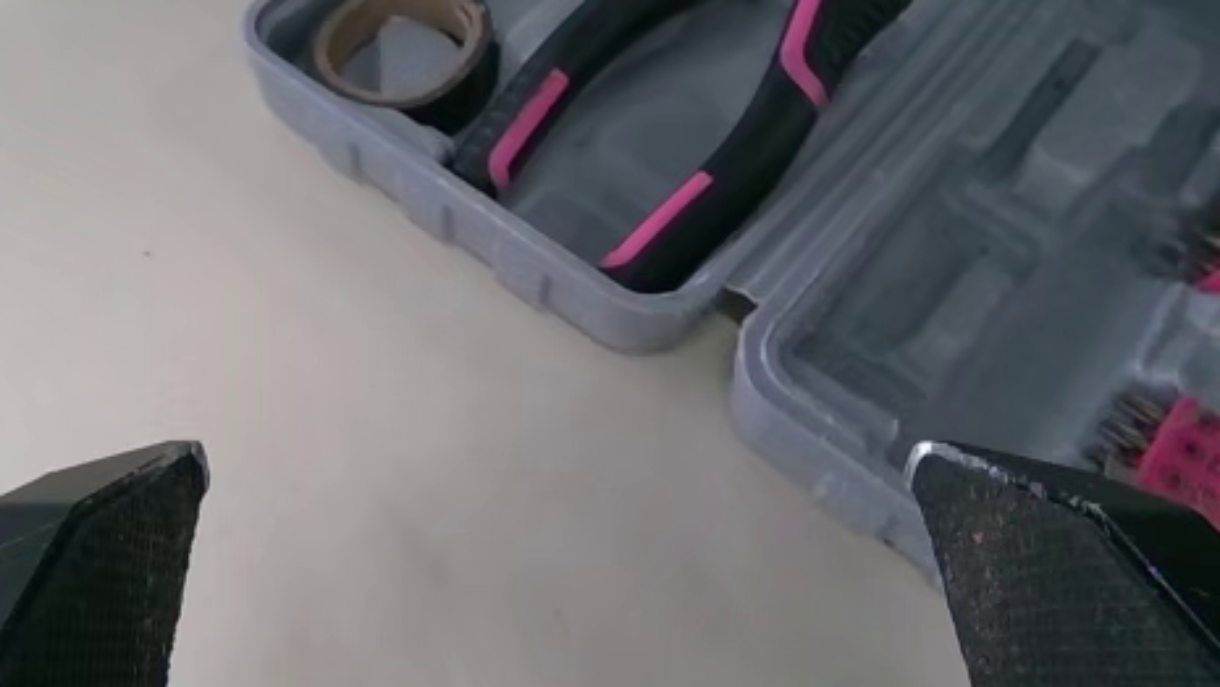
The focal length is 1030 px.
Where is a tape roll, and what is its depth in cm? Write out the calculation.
Pixel: (444, 6)
Edge pixels: (329, 15), (497, 74)
Apparent size = √((497 - 329)² + (74 - 15)²) = 178 px
Actual size ≈ 4.1 cm
Depth = focal length · actual size / apparent size = 1030 · 4.1 / 178 = 23.7 cm
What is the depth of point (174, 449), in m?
0.10
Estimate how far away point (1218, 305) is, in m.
0.20
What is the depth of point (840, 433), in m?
0.17
